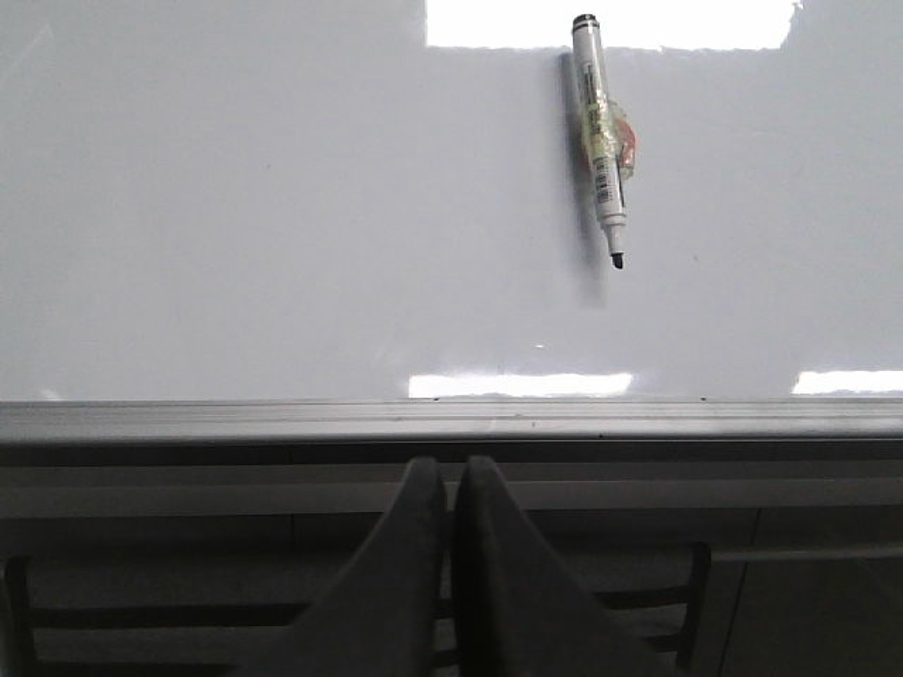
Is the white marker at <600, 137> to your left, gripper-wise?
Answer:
No
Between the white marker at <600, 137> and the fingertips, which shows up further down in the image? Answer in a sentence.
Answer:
In the image, the fingertips appear further down.
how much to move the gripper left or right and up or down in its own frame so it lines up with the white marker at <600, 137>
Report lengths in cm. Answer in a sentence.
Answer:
Aligning the claw with the white marker at <600, 137> in the gripper's own frame takes 7.7 centimeters right and 3.1 centimeters up.
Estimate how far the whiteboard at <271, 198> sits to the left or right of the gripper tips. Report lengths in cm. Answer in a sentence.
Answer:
The lateral offset of the whiteboard at <271, 198> from the gripper fingertips is 8.6 centimeters left.
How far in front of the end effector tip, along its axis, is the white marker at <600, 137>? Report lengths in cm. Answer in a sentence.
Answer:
The forward distance from the fingertips along the tool axis to the white marker at <600, 137> is 25.6 centimeters.
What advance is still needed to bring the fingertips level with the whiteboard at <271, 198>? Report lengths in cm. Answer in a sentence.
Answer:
Along the tool axis, the whiteboard at <271, 198> sits beyond the tool tip by 24.7 centimeters.
